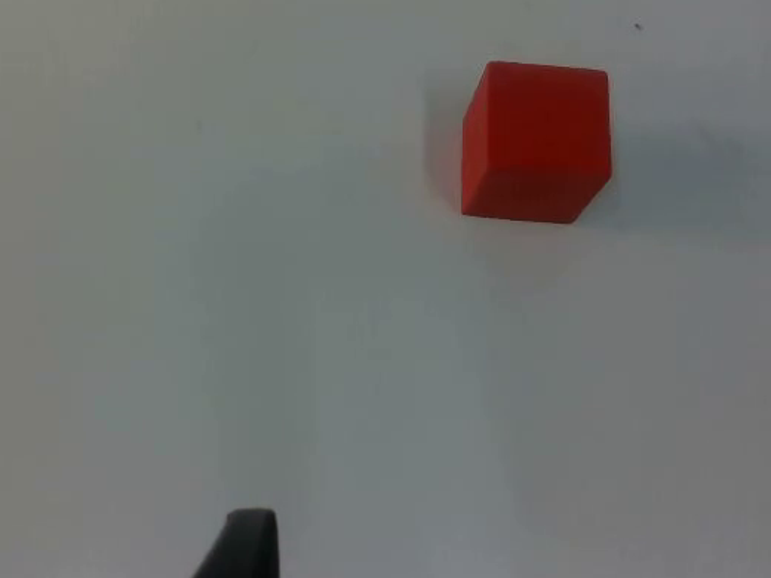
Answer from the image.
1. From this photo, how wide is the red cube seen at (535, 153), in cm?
6.4 centimetres
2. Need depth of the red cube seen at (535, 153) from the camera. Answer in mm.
352 millimetres
